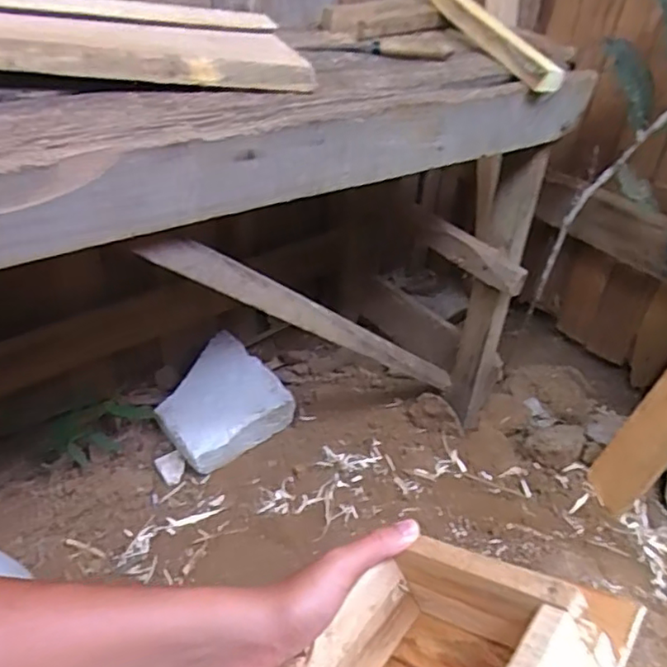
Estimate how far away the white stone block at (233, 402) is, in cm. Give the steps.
Opposite edges: (265, 365), (178, 452)
Physical span: about 21.8 cm
Span in pixels = sqrt((265 - 178)^2 + (452 - 365)^2) = 123 px
Focal length: about 610 px
Depth = focal length * physical span / span in pixels = 610 * 21.8 / 123 = 108.1 cm
